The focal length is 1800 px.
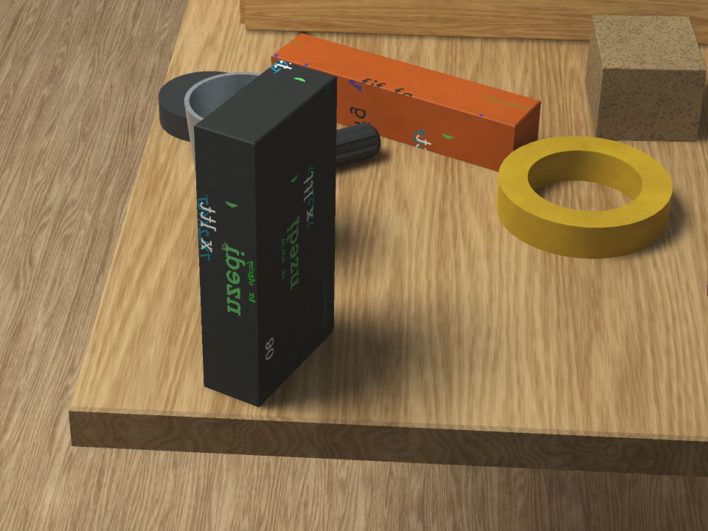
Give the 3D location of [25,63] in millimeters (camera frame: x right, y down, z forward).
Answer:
(-505, -311, 2775)

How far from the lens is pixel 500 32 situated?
140.3cm

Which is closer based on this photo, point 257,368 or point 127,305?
point 257,368

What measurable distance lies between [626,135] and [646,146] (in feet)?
0.053

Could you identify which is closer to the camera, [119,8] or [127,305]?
[127,305]

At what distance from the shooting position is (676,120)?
127.3 cm

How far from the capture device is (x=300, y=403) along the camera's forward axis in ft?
3.390

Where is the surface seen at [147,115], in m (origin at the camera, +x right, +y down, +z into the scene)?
(-0.303, -0.220, 2.649)

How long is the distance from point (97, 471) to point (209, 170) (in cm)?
109.9

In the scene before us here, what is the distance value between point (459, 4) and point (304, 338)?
0.429m

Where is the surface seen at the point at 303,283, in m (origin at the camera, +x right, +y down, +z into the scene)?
(-0.029, 0.010, 1.032)

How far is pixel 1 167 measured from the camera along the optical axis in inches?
99.27

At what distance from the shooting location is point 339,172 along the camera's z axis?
48.90 inches

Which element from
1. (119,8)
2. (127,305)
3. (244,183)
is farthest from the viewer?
(119,8)

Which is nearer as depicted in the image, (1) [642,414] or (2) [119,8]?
(1) [642,414]

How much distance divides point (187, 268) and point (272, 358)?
14.2 cm

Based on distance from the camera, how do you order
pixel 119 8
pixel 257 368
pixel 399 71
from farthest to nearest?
pixel 119 8
pixel 399 71
pixel 257 368

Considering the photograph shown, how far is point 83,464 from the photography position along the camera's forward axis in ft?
6.583

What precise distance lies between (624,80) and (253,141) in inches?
16.09

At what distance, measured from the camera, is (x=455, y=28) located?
55.23 inches

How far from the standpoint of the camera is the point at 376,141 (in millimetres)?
1245

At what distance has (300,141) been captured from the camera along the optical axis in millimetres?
975

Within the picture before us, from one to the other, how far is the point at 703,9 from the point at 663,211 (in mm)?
278
